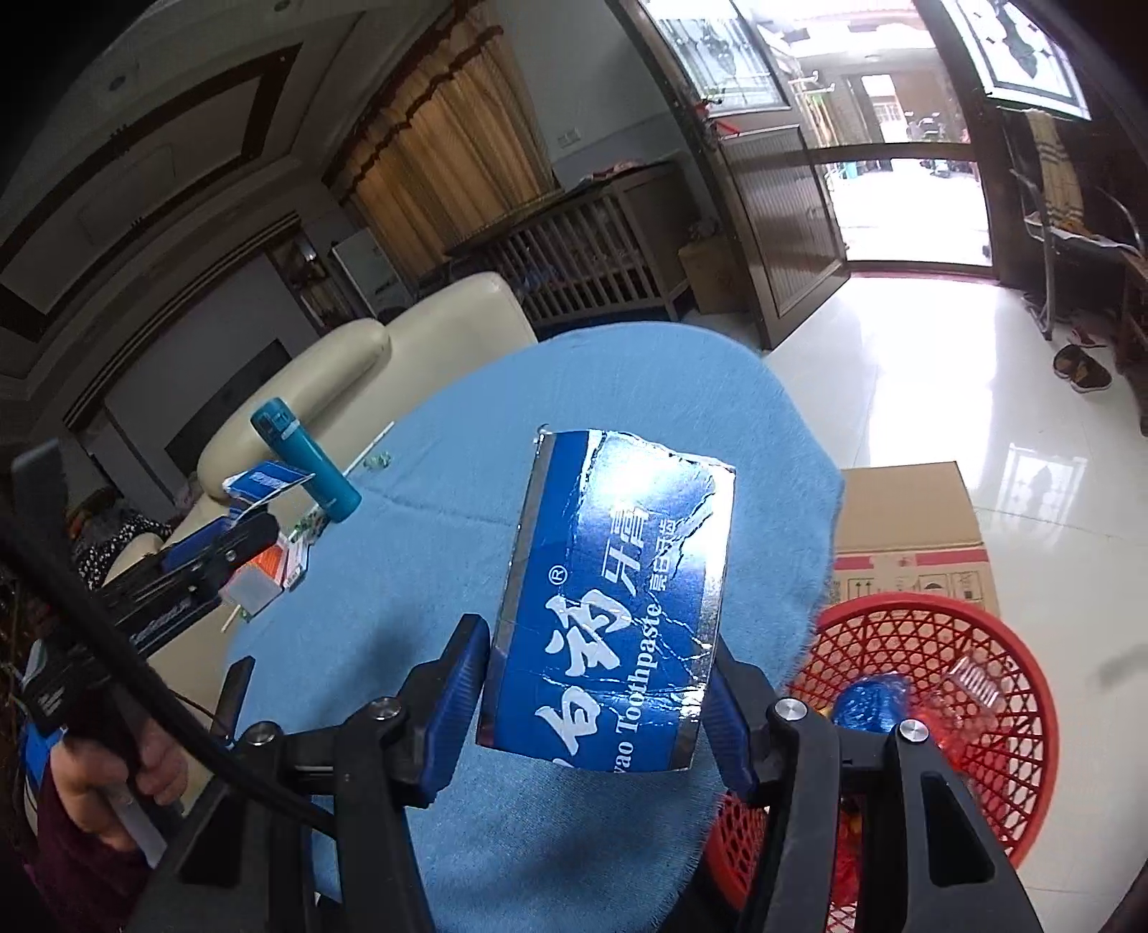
Q: Looking at the picture, what's the actual width of the crushed blue carton at (x=611, y=603)? (Unit: inches) Format: JSON
A: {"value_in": 1.9}
Q: how far is the cardboard box at (x=906, y=526) from the red basket at (x=906, y=633) in real life
(Unit: inches) Format: JSON
A: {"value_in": 8.4}
Q: Now determine: the red basket or the cardboard box at (x=906, y=526), which is farther from the camera? Format: JSON
A: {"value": "cardboard box"}
